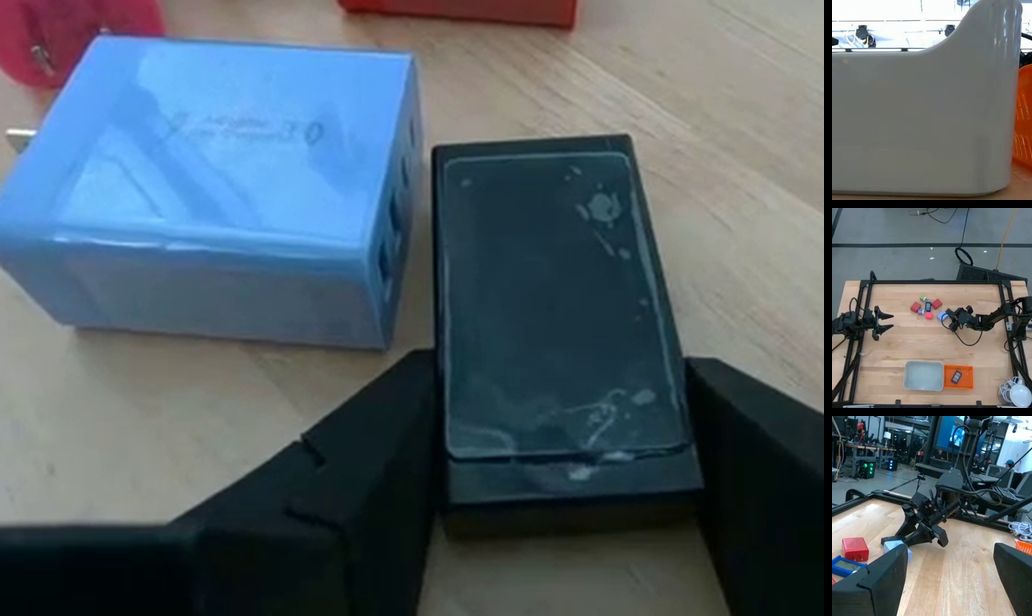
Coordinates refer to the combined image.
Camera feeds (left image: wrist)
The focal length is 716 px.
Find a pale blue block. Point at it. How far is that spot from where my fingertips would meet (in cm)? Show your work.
Where the fingertips would meet: at (558, 376), depth ≈ 10.9 cm
Pale blue block: at (208, 188), depth ≈ 9.4 cm
Ahead = object depth − fingertip depth = 9.4 − 10.9 = -1.5 cm
Right of the fingertips ≈ -4.7 cm
Down from the fingertips ≈ -2.7 cm
Total distance = √(ahead² + right² + down²) = √((-1.5)² + (-4.7)² + (-2.7)²) = 5.6 cm
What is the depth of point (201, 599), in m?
0.04
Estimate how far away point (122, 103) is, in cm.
10.1
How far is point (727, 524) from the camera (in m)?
0.09
